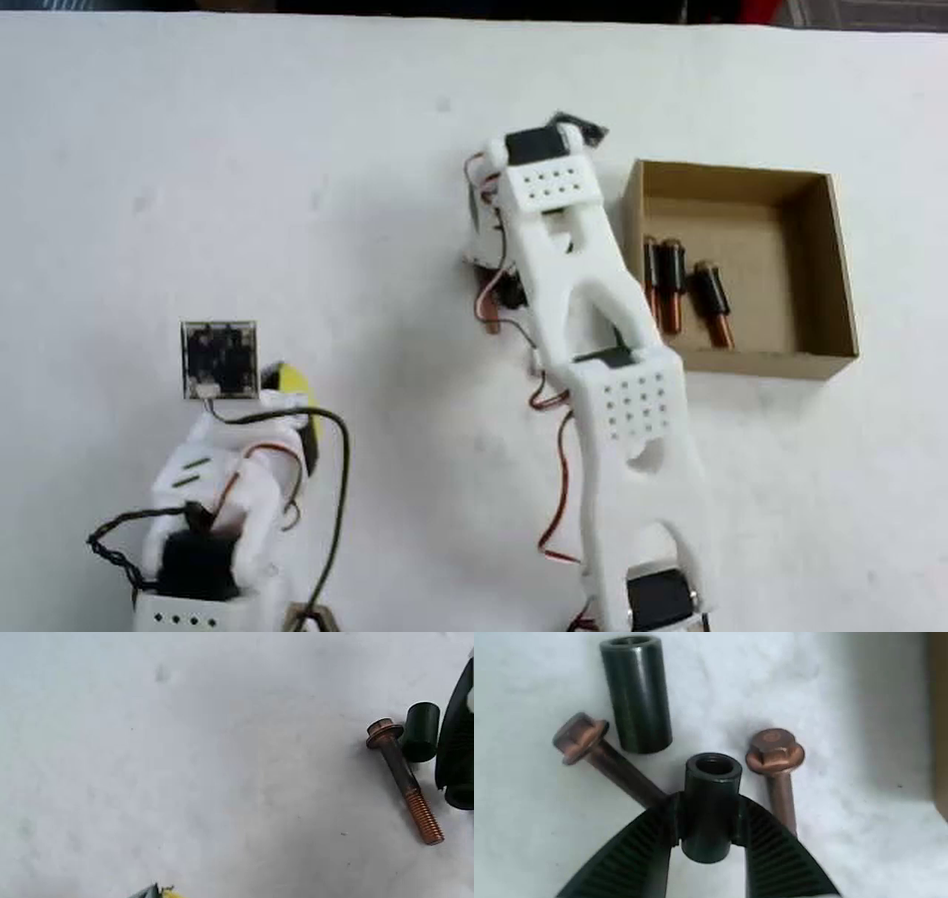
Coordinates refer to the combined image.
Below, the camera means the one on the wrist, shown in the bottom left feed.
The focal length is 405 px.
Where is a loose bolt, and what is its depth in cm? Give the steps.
Pixel: (405, 791)
Endpoints: (378, 720), (425, 843)
Apparent span = sqrt((425 - 378)^2 + (843 - 720)^2) = 132 px
Physical span: about 7.7 cm
Depth = focal length * physical span / apparent span = 405 * 7.7 / 132 = 23.6 cm
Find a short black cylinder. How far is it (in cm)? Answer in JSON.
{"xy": [420, 733], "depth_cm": 23.4}
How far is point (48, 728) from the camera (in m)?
0.252
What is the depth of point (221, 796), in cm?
22.9
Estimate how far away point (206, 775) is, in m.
0.237
